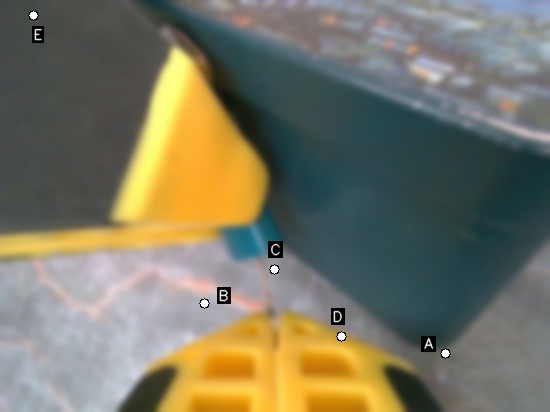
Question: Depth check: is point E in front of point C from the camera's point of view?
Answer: yep

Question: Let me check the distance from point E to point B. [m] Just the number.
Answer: 0.143

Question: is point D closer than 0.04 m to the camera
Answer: nope

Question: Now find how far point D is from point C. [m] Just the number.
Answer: 0.090

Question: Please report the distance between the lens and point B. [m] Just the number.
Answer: 0.169

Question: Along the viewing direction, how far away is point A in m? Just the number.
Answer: 0.127

